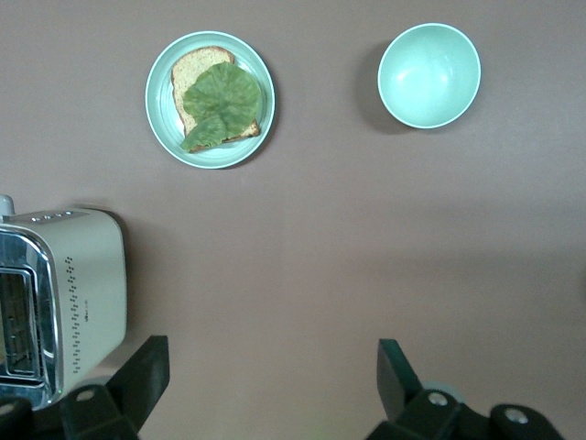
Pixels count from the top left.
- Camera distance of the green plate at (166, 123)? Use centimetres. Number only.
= 55.6
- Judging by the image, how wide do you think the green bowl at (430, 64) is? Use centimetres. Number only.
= 13.3
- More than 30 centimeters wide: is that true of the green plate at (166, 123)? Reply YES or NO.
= NO
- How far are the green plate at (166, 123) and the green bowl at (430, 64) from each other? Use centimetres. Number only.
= 40.8
